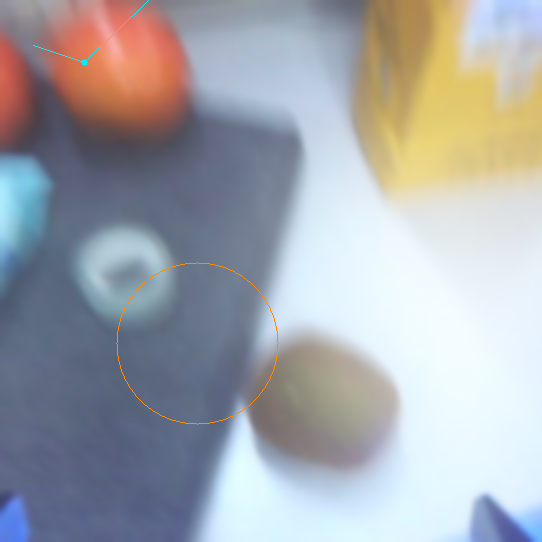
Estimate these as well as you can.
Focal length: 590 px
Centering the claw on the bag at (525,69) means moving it 0.12 m to the right and 0.02 m up.
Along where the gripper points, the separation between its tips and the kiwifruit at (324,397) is 0.13 m.
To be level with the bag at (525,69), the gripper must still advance 0.25 m.
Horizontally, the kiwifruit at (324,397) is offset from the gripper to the right.
